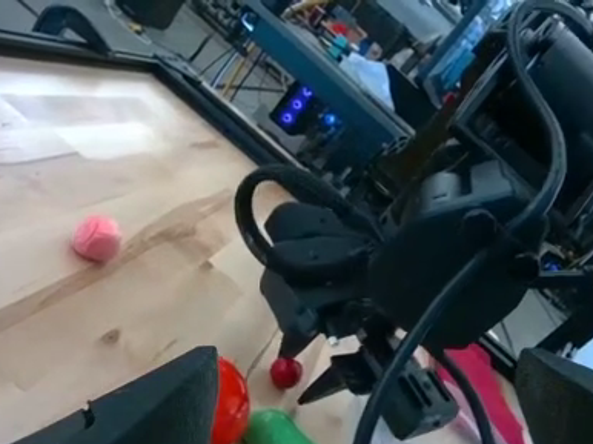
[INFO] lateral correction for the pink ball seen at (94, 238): left
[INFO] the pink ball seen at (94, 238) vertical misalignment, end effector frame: down 3.9 cm
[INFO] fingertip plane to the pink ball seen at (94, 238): 25.5 cm
